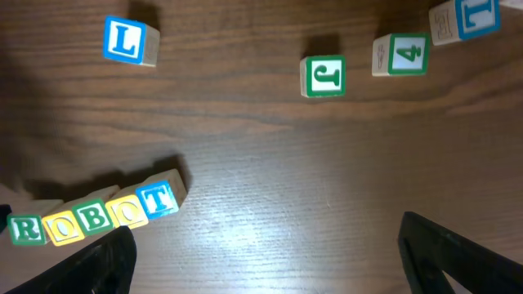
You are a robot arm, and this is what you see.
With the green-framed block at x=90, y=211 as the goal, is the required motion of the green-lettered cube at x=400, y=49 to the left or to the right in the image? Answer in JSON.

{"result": "left"}

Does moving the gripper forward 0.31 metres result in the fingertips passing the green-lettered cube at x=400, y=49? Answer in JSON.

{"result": true}

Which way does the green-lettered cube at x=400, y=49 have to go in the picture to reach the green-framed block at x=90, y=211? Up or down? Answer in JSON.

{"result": "down"}

